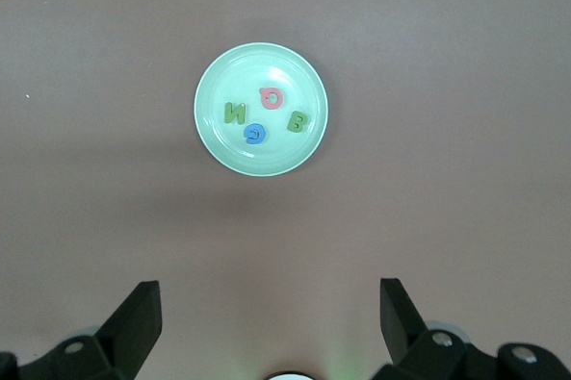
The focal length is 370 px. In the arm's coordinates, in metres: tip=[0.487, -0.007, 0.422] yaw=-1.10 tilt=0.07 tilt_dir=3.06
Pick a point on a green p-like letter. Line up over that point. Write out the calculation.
Green p-like letter: at (238, 113)
Where the gripper would land: (294, 142)
Offset right in the image ≈ -0.086 m
Offset up in the image ≈ 0.047 m
Image right, in the arm's axes = (cos(yaw), sin(yaw)) = (cos(-1.10), sin(-1.10)) = (0.454, -0.891)
Image up, in the arm's axes = (-sin(yaw), cos(yaw)) = (0.891, 0.454)
Move = offset right × image right + offset up × image up = -0.086 × (0.454, -0.891) + 0.047 × (0.891, 0.454) = (0.003, 0.098) m
Target = tip + move = (0.487, -0.007) + (0.003, 0.098) = (0.490, 0.091) m
Distance to move = √(0.003² + 0.098²) = 0.098 m
Lined up already (within 0.02 m)? 0.098 ≥ 0.02, so no
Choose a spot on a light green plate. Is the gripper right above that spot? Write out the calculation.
Light green plate: at (261, 111)
Where the gripper would land: (294, 142)
Offset right in the image ≈ -0.051 m
Offset up in the image ≈ 0.050 m
Image right, in the arm's axes = (cos(yaw), sin(yaw)) = (cos(-1.10), sin(-1.10)) = (0.454, -0.891)
Image up, in the arm's axes = (-sin(yaw), cos(yaw)) = (0.891, 0.454)
Move = offset right × image right + offset up × image up = -0.051 × (0.454, -0.891) + 0.050 × (0.891, 0.454) = (0.021, 0.068) m
Target = tip + move = (0.487, -0.007) + (0.021, 0.068) = (0.508, 0.061) m
Distance to move = √(0.021² + 0.068²) = 0.071 m
Lined up (within 0.02 m)? 0.071 ≥ 0.02, so no
